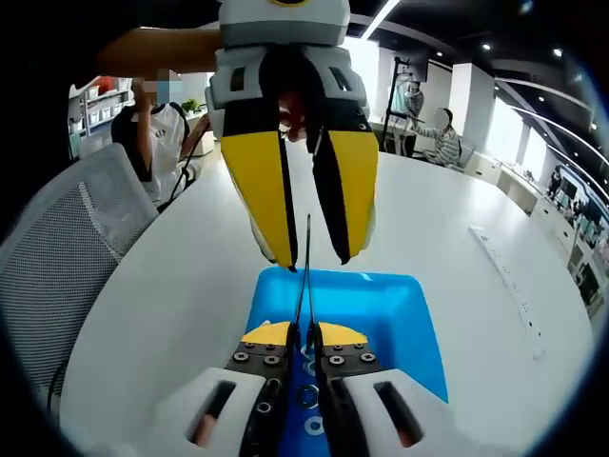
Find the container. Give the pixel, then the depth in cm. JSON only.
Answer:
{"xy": [400, 314], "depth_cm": 14.4}

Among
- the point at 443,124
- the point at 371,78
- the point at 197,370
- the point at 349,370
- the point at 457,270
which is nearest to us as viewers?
the point at 349,370

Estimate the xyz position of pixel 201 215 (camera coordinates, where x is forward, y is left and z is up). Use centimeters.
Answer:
(27.8, 16.1, 2.5)

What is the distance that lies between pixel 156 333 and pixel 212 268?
0.10 metres

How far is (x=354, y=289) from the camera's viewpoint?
14.5cm

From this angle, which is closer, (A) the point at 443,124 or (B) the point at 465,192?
(B) the point at 465,192

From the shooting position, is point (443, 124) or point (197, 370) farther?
point (443, 124)

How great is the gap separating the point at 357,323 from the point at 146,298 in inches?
8.46

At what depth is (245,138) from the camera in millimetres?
62

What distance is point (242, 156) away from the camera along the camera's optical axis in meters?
0.06

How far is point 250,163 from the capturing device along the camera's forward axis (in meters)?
0.06

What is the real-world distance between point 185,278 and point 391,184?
0.43 m

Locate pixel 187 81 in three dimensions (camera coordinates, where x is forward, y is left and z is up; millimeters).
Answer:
(2579, 2319, 2952)

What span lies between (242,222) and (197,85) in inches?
180.53

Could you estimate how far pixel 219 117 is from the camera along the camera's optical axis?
0.07 metres

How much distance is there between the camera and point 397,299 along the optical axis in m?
0.15

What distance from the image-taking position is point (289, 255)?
0.213 ft

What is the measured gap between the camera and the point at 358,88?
7.7 cm
